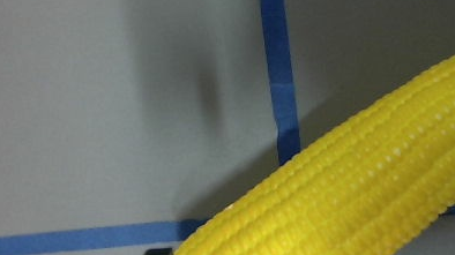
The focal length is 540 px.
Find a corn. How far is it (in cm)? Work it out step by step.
Pixel: (325, 219)
Edge pixels: (336, 128), (417, 235)
Apparent span = √((417 − 336)² + (235 − 128)²) = 134 px
Real span ≈ 4.7 cm
Depth = focal length × real span ÷ apparent span = 540 × 4.7 ÷ 134 = 18.9 cm
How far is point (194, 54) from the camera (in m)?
0.23
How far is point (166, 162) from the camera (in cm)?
23.3
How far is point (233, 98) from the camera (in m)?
0.23
